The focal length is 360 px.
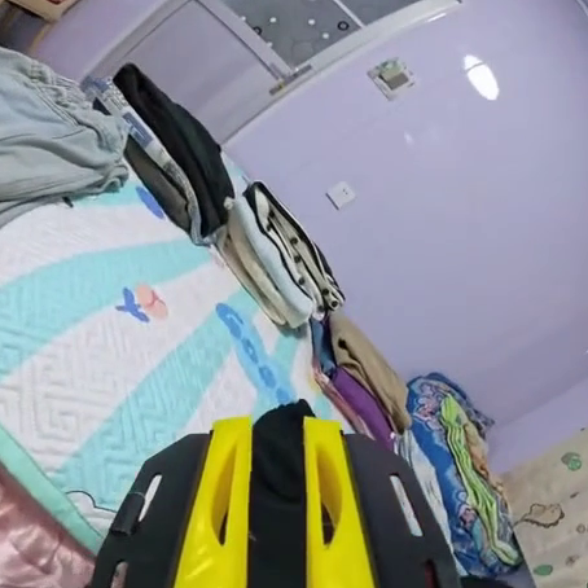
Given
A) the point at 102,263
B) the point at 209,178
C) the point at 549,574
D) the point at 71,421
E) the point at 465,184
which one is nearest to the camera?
the point at 71,421

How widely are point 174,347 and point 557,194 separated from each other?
2260 millimetres

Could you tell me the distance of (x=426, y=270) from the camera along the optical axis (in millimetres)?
2030

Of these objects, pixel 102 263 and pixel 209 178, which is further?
pixel 209 178

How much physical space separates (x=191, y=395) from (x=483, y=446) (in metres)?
1.975

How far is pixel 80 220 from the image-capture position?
0.468m

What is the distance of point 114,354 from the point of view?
35.7cm

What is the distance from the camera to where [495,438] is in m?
2.046

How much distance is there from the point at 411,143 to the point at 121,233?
1.782 m

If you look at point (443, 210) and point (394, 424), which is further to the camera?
point (443, 210)

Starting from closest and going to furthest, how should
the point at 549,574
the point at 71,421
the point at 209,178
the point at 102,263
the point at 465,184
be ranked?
the point at 71,421 → the point at 102,263 → the point at 209,178 → the point at 549,574 → the point at 465,184

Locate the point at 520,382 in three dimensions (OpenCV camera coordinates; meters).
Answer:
(1.471, 0.473, 2.068)

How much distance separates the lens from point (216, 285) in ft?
2.505

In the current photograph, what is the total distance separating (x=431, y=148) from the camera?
1.899 m

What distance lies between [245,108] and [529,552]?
2681 mm

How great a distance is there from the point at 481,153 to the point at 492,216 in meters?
0.355

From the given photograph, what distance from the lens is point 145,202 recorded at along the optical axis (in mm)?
705

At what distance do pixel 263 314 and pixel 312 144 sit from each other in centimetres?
139.4

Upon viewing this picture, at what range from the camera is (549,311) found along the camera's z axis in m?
1.963

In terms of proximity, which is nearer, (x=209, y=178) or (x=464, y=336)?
(x=209, y=178)

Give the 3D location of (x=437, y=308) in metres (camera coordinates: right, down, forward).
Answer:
(0.826, 0.052, 2.061)

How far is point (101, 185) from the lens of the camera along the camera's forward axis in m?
0.567

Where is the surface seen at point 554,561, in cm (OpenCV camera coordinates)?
(118.5, 103.7, 104.0)
